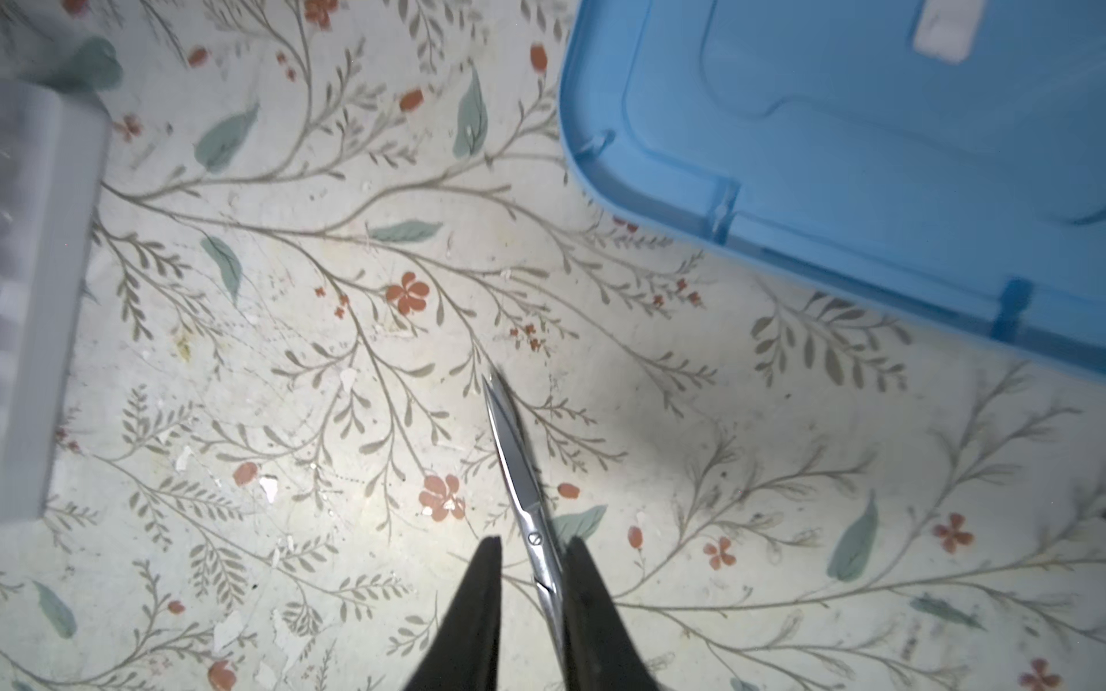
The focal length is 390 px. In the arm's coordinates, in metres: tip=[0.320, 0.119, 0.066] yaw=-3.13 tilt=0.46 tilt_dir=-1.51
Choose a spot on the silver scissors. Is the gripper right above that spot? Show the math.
Silver scissors: at (517, 473)
Where the gripper would land: (532, 475)
Offset right in the picture ≈ -0.006 m
Offset up in the picture ≈ 0.001 m
Picture right, in the arm's axes = (cos(yaw), sin(yaw)) = (cos(-3.13), sin(-3.13)) = (-1.000, -0.012)
Picture up, in the arm's axes = (-sin(yaw), cos(yaw)) = (0.012, -1.000)
Move = offset right × picture right + offset up × picture up = -0.006 × (-1.000, -0.012) + 0.001 × (0.012, -1.000) = (0.006, -0.001) m
Goal = tip + move = (0.320, 0.119) + (0.006, -0.001) = (0.326, 0.118) m
Distance to move = √(0.006² + (-0.001)²) = 0.006 m
Lined up (within 0.02 m)? 0.006 < 0.02, so yes
